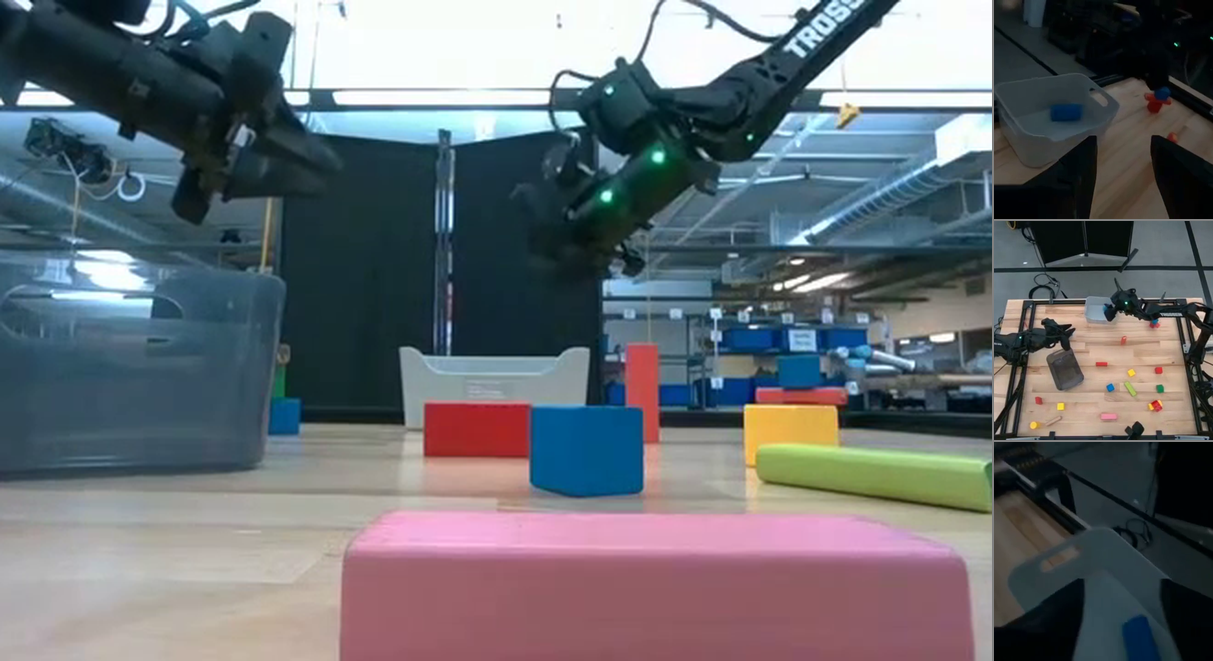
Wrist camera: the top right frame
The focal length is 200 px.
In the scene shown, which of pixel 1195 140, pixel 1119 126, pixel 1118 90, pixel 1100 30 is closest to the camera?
pixel 1119 126

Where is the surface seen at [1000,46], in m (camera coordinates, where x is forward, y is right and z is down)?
(2.476, -1.287, -0.778)

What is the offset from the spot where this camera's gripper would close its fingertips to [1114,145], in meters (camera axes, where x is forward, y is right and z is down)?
(0.302, 0.011, 0.056)

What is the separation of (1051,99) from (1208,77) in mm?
3008

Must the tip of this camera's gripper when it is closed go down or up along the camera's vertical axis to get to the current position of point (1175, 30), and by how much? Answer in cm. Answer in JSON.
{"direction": "up", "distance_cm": 13.9}

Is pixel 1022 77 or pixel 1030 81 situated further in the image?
pixel 1022 77

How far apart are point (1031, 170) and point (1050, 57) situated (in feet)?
8.260

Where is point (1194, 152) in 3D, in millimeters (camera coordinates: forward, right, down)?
(468, 220, 105)

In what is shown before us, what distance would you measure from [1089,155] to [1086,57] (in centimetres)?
269.6

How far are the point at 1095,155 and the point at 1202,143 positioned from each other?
0.498 metres

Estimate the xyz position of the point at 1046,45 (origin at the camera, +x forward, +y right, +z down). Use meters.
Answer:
(2.941, -0.851, -0.952)

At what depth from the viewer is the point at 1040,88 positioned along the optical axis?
1.288ft

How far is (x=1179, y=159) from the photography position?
74mm

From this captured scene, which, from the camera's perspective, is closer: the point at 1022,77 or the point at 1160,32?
the point at 1160,32

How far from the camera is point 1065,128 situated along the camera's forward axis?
1.332 ft

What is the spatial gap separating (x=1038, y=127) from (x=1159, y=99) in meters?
0.323

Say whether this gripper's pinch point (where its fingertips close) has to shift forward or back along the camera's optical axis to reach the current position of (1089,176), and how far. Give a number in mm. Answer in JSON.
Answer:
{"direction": "back", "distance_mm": 28}

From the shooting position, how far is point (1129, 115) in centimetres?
51.4

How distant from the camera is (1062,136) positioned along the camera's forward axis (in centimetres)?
38.6

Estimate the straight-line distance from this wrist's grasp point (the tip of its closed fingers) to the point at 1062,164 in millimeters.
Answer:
47

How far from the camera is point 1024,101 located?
382mm

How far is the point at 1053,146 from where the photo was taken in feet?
1.004

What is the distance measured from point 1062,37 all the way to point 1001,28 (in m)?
0.913

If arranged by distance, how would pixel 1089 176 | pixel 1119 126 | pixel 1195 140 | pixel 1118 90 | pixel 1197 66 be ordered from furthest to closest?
pixel 1197 66
pixel 1118 90
pixel 1195 140
pixel 1119 126
pixel 1089 176

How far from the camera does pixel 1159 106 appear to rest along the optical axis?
0.556 meters

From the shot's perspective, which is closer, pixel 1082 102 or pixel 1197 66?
pixel 1082 102

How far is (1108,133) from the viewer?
0.436 m
